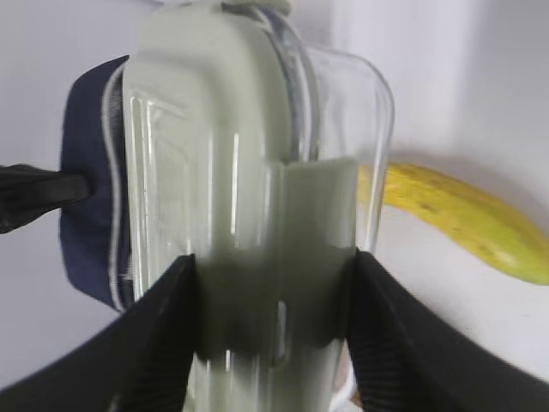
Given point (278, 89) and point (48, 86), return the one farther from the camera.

point (48, 86)

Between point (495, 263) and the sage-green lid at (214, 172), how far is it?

8.6 in

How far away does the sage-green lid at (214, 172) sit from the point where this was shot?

3.9 in

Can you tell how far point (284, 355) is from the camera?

4.1 in

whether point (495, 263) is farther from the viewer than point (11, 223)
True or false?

false

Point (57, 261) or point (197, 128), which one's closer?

point (197, 128)

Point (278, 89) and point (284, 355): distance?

2.5 in

